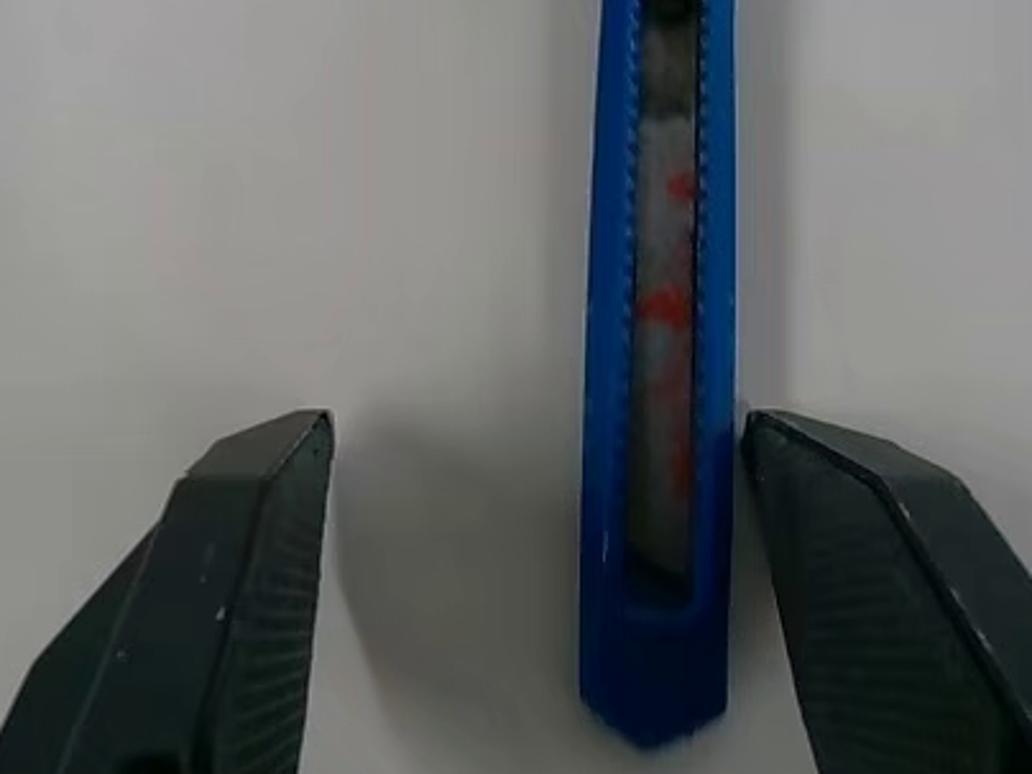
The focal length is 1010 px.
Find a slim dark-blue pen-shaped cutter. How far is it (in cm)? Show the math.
Location: (660, 381)
Edge pixels: (590, 242), (733, 246)
Size in the image = √((733 − 590)² + (246 − 242)²) = 143 px
Physical size ≈ 1.4 cm
Depth = focal length × physical size / size in the image = 1010 × 1.4 / 143 = 9.9 cm
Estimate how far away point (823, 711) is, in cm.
8.6
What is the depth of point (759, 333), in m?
0.104
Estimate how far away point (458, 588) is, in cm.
10.4
